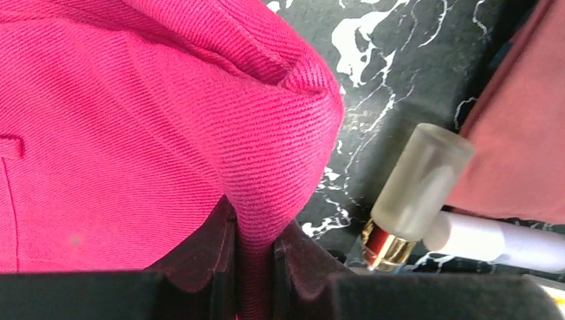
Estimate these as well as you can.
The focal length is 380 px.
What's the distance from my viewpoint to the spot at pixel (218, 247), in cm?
roughly 9.2 cm
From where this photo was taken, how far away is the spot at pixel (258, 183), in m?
roughly 0.096 m
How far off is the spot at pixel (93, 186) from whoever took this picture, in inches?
roughly 7.2 in
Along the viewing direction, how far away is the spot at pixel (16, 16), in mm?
roughly 148 mm
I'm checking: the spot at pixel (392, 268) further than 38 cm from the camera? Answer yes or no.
no
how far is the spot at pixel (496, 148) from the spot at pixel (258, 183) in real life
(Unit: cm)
roughly 19.9 cm
